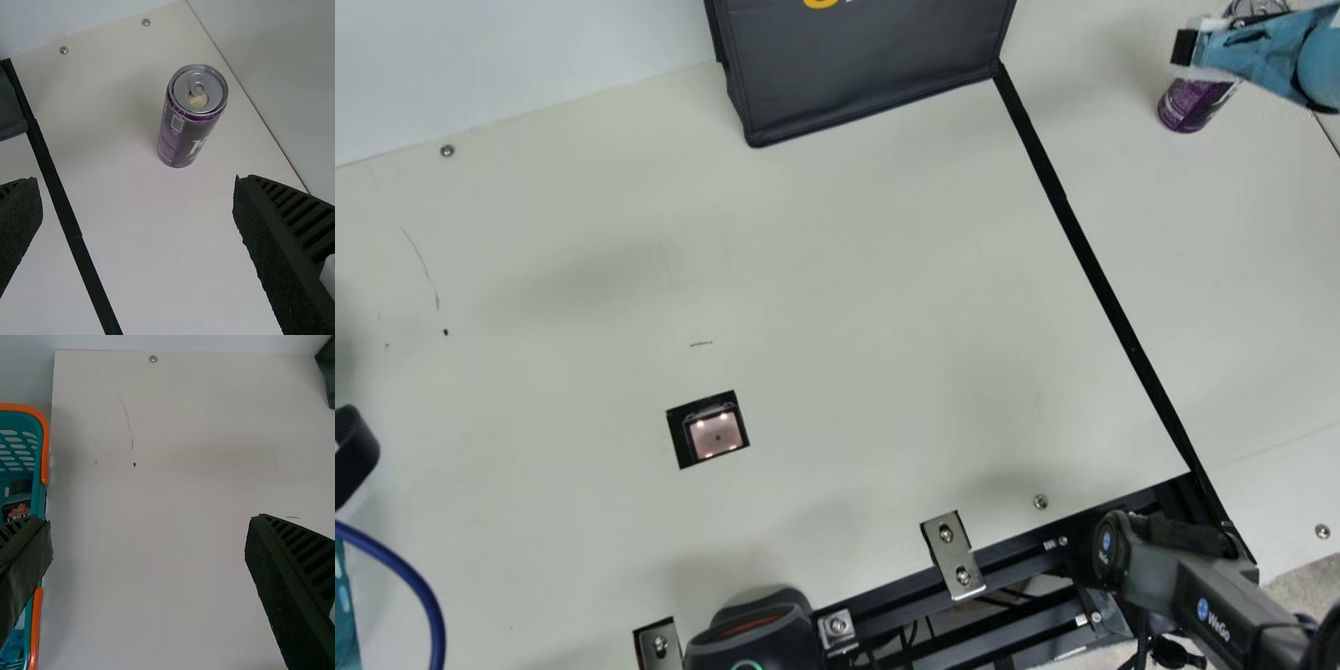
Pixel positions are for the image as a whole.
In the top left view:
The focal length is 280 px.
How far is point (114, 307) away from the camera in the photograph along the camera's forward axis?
329mm

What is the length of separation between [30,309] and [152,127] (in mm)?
275

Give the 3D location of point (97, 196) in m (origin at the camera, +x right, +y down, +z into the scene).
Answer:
(-0.092, 0.038, 0.365)

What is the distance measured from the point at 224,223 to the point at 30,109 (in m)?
0.31

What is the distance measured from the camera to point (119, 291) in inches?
13.18

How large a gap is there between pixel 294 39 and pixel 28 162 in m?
0.36

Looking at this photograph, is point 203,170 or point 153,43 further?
point 153,43

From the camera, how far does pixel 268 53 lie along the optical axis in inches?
14.19

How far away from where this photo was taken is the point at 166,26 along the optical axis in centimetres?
45.4

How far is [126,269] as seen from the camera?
1.124 feet

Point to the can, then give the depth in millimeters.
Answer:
(189, 120), 253 millimeters

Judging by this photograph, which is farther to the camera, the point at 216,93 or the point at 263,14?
the point at 263,14

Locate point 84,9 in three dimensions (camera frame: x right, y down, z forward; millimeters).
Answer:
(-121, -231, 402)

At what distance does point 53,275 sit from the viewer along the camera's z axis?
1.092 ft

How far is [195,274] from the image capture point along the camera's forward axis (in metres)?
0.35

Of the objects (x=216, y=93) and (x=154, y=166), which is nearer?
(x=216, y=93)

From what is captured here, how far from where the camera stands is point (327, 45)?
0.28m

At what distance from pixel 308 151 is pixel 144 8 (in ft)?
1.10
